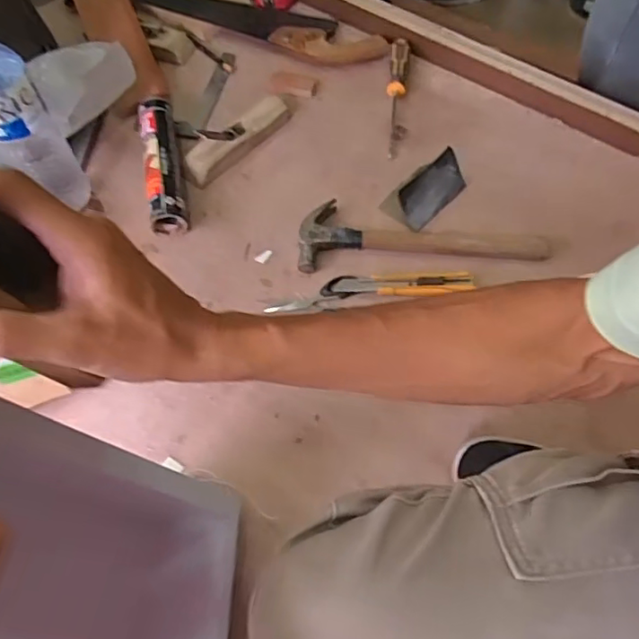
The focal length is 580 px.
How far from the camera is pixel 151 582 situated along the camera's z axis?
551 mm

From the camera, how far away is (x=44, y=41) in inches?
32.13

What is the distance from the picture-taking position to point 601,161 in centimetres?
84.6

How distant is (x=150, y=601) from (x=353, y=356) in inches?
14.41

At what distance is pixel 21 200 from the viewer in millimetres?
268

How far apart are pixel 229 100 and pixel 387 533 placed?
808 millimetres

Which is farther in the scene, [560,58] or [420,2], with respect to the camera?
[420,2]

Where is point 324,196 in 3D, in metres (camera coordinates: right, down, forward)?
(0.007, -0.172, 0.810)

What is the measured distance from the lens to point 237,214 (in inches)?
31.40

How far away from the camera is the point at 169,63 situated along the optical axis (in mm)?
945

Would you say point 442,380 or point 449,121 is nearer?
point 442,380

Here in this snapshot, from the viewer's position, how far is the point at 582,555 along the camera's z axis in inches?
10.31

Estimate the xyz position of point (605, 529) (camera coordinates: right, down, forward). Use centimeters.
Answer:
(13.5, 10.0, 27.4)

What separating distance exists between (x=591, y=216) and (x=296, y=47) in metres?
0.53

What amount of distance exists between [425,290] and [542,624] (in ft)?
1.67

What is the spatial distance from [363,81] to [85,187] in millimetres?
459

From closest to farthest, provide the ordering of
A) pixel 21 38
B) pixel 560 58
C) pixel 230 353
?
pixel 230 353
pixel 21 38
pixel 560 58

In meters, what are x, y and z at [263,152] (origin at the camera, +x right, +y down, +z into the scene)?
(-0.082, -0.245, 0.846)

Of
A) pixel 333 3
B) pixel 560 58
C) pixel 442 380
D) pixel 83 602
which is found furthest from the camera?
pixel 560 58

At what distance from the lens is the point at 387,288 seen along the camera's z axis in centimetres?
72.8

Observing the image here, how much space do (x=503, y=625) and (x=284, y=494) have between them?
1.313 ft

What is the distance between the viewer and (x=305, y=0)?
3.309 feet
